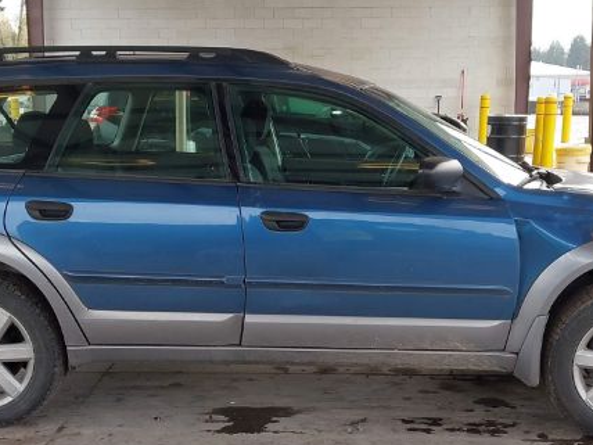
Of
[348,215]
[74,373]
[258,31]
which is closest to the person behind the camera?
[348,215]

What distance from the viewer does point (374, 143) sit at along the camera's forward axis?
3.96 metres

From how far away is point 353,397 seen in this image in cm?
452

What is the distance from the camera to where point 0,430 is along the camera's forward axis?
4.05 m

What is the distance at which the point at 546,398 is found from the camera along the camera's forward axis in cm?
447

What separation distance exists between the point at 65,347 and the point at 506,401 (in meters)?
2.20

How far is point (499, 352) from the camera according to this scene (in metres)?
3.91

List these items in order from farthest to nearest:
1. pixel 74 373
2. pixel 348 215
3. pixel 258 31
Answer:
pixel 258 31, pixel 74 373, pixel 348 215

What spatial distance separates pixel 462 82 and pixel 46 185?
15.3m

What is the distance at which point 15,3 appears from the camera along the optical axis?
112 feet

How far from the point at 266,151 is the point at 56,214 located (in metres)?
0.97

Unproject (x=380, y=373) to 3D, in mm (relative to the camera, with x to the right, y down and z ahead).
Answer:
(467, 841, 4870)

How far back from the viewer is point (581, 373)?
386 cm

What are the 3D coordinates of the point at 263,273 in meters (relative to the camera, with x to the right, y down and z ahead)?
(-0.14, 0.23, 3.87)

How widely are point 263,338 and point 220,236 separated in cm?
51

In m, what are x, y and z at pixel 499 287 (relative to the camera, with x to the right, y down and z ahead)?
(0.88, 0.28, 3.83)

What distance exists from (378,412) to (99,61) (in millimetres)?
2139

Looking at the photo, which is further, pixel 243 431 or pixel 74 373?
pixel 74 373

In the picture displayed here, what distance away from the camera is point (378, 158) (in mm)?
3954

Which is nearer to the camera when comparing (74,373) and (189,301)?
(189,301)

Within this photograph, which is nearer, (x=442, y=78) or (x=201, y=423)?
(x=201, y=423)

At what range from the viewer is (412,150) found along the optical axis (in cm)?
393

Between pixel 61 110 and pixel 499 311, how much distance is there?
216 centimetres
